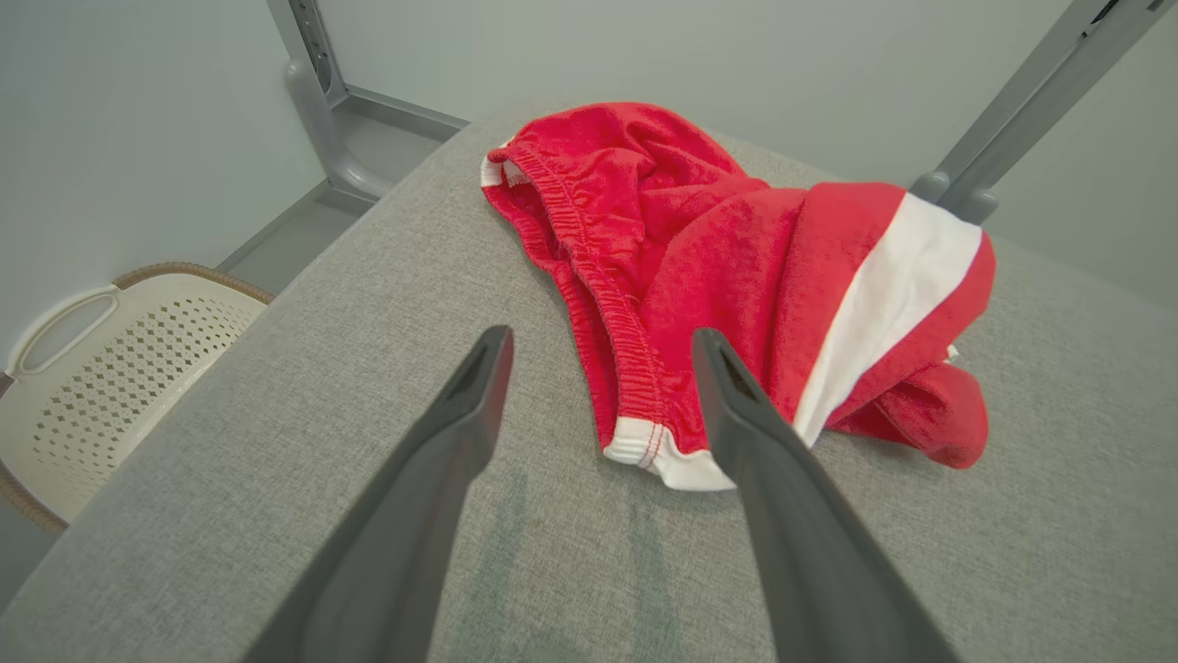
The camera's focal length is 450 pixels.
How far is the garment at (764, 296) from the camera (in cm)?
18.4
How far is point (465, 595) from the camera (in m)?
0.165
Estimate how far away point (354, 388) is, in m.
0.208
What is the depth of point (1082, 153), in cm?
49.2
